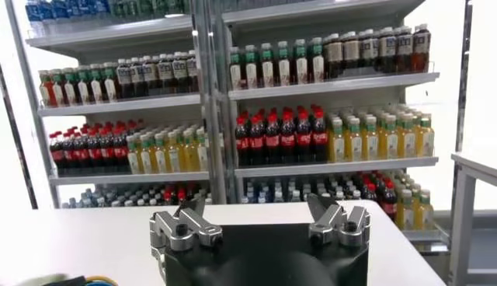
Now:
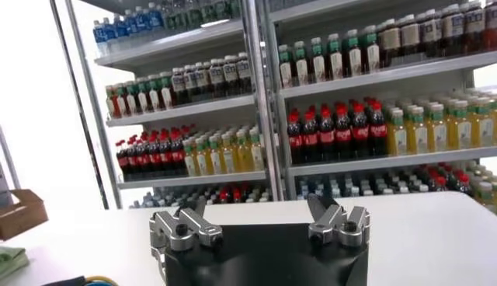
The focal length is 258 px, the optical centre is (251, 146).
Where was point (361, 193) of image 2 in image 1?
[301, 197]
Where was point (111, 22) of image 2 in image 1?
[48, 0]
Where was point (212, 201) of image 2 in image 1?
[156, 201]
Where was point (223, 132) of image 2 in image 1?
[170, 130]
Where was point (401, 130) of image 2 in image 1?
[340, 139]
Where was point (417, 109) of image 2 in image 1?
[354, 119]
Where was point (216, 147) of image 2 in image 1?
[161, 145]
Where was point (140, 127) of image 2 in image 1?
[83, 118]
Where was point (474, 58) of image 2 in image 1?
[403, 78]
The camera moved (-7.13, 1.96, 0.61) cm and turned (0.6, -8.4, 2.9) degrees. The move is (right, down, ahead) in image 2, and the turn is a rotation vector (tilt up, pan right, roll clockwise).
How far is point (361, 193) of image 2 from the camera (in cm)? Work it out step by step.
Match in image 1: (301, 197)
Lens distortion: small
Corrected for the turn = (301, 197) rotated by (-0.6, 8.4, -2.9) degrees = (345, 198)
Parallax in x = 345 - 361 = -16 px
Pixels from centre = 345 - 251 = 94 px
Depth = (focal length × move right - pixels from centre × move ahead) / parallax = (258 × (-7.13) - 94 × 0.61) / (-16) = (-1839.54 - 57.34) / (-16) = -1896.88 / (-16) = 118.6 cm
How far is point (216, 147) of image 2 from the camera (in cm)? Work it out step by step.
Match in image 1: (161, 145)
Lens distortion: small
Corrected for the turn = (161, 145) rotated by (-0.6, 8.4, -2.9) degrees = (202, 151)
Parallax in x = 202 - 216 = -14 px
Pixels from centre = 202 - 251 = -49 px
Depth = (focal length × move right - pixels from centre × move ahead) / parallax = (258 × (-7.13) - (-49) × 0.61) / (-14) = (-1839.54 - (-29.89)) / (-14) = -1809.65 / (-14) = 129.3 cm
